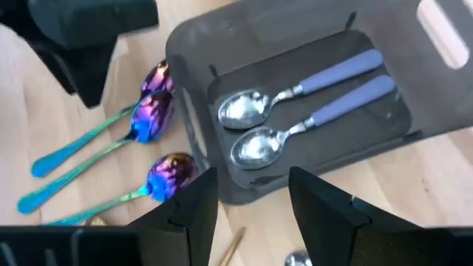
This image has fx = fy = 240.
Q1. In the wrist image, what vertical offset does the dark tray at 295,44 have from the end effector's pointing axis, in inches?
A1. up 2.2

Q2. Would you say the dark tray at 295,44 is left or right of the gripper?
A2. right

Q3. Determine the axial distance between the fingertips and the dark tray at 295,44. (Unit: inches) Number only.
A3. 6.6

